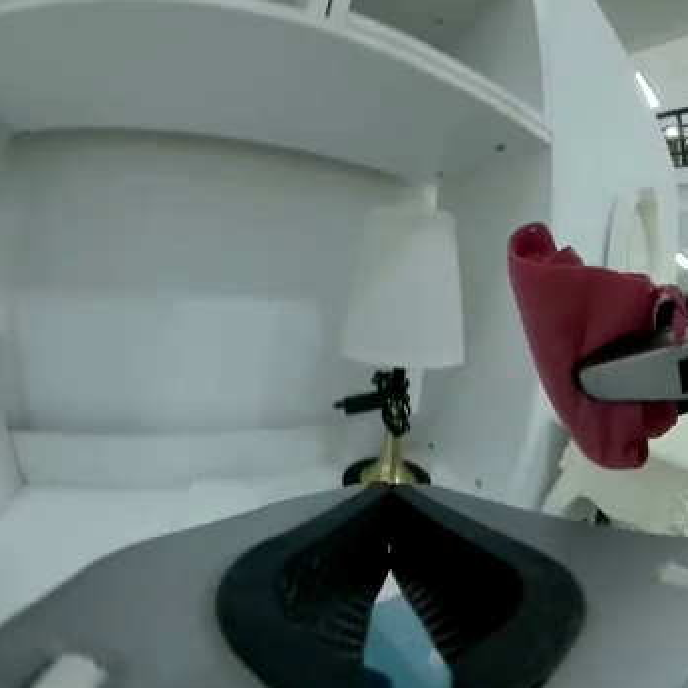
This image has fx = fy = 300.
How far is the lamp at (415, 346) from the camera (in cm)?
33.5
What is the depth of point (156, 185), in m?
0.307
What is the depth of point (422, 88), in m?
0.233
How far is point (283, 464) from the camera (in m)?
0.429
